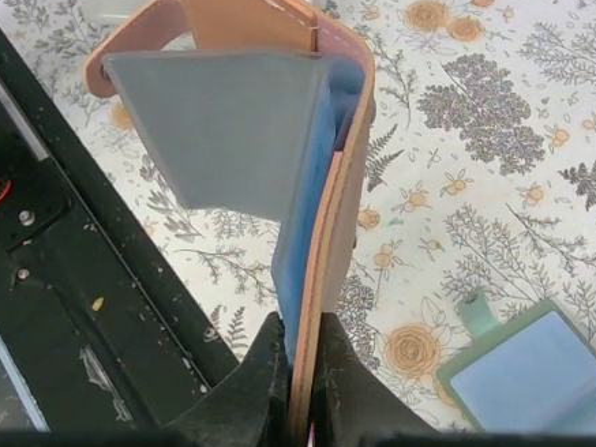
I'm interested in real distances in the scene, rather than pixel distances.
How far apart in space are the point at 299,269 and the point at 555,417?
0.351 metres

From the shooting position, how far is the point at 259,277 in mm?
487

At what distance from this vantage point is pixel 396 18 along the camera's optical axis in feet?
1.888

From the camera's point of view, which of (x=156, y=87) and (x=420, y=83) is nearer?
(x=156, y=87)

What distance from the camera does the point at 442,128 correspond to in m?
0.514

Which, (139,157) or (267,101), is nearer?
(267,101)

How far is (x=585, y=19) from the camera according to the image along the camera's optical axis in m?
0.535

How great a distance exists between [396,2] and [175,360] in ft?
1.302

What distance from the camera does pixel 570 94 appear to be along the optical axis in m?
0.506

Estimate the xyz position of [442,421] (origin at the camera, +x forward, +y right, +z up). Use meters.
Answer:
(0.413, 0.103, -0.142)

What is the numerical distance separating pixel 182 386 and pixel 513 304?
263mm

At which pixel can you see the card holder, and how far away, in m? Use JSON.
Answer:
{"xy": [240, 123], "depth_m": 0.153}

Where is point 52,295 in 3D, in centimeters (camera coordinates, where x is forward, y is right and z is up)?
(51.2, -21.3, -6.3)

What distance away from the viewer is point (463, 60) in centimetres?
54.1

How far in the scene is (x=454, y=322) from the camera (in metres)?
0.441

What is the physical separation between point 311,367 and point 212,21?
0.095m

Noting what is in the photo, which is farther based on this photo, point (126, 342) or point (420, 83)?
point (420, 83)

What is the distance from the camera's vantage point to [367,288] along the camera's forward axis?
0.465m
